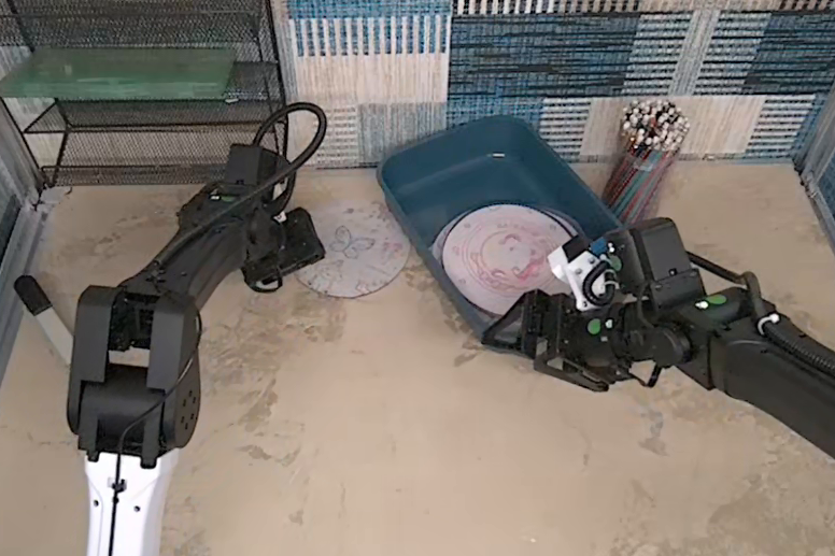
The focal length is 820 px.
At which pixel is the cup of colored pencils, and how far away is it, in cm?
(653, 129), 102.9 cm
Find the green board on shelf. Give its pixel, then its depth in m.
(52, 74), 0.997 m
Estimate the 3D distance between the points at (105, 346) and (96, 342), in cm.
0.9
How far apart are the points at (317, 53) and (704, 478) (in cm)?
72.3
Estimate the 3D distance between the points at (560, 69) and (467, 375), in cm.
45.5
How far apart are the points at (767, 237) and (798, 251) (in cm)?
5.2
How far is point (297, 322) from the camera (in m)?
1.07
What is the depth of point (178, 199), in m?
1.21
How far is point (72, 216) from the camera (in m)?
1.20
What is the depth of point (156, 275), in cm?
69.0
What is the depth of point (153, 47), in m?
1.11
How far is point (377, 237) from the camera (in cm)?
115.0
